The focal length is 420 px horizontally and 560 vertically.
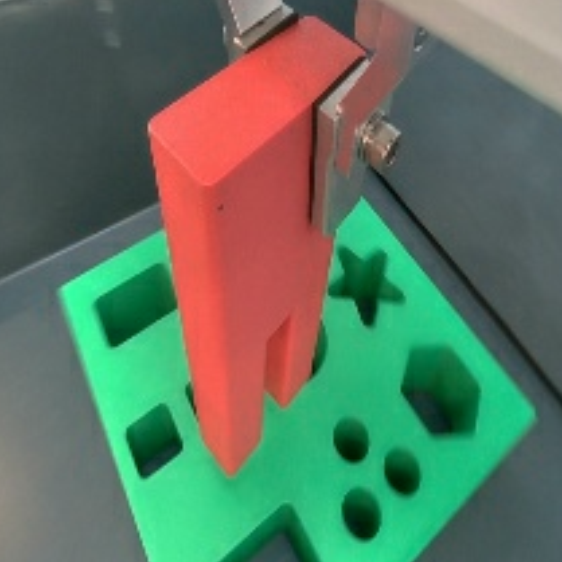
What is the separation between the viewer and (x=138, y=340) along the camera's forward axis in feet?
0.886

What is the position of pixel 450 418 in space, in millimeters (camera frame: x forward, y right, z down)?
(307, 123, 75)

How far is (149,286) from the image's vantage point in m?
0.306

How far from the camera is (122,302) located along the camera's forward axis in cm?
29.9

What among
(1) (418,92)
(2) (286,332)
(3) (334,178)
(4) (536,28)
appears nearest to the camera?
(4) (536,28)

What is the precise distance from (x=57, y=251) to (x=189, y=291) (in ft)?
0.917

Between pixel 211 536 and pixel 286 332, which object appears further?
pixel 211 536

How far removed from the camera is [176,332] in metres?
0.274

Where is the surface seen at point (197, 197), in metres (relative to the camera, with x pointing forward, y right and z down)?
(0.102, -0.020, -0.015)

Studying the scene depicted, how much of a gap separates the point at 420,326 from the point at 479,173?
14.3cm

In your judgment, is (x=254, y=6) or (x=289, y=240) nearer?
(x=254, y=6)

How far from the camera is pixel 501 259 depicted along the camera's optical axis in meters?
0.350

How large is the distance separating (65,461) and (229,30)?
0.824 feet

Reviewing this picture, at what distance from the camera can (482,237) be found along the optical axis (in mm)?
360

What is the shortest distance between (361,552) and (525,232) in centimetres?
23.9

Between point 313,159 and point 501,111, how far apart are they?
0.308 m

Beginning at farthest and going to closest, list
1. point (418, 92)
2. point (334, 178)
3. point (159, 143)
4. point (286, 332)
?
point (418, 92), point (286, 332), point (334, 178), point (159, 143)

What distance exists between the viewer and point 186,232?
0.115 metres

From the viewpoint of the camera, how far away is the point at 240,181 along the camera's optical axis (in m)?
0.105

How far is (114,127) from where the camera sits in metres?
0.343

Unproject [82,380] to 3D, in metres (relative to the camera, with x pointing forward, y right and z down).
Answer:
(0.307, -0.146, 0.055)

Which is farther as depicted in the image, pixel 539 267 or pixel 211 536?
pixel 539 267

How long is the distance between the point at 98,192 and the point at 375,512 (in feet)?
0.944
